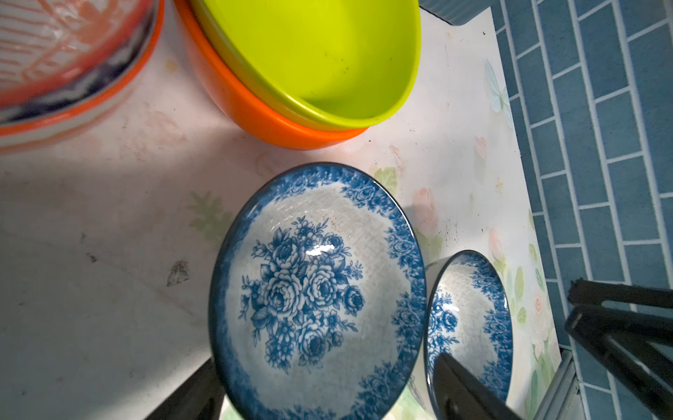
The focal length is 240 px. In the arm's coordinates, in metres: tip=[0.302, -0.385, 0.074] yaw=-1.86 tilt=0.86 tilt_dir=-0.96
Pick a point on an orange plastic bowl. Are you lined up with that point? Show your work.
Orange plastic bowl: pixel (239, 104)
Going straight down, the gripper lands at: (271, 327)
Gap right in the picture ≈ -0.039 m
Gap up in the picture ≈ 0.096 m
Picture right, in the arm's axes = (cos(yaw), sin(yaw)) = (cos(-1.86), sin(-1.86)) = (-0.285, -0.958)
Picture up, in the arm's axes = (-sin(yaw), cos(yaw)) = (0.958, -0.285)
Move = gap right · picture right + gap up · picture up = -0.039 · (-0.285, -0.958) + 0.096 · (0.958, -0.285) = (0.103, 0.010) m
New position = tip + move = (0.302, -0.385) + (0.103, 0.010) = (0.405, -0.375) m
Length of the move = √(0.103² + 0.010²) = 0.103 m
Lined up (within 0.02 m)? 0.103 ≥ 0.02, so no
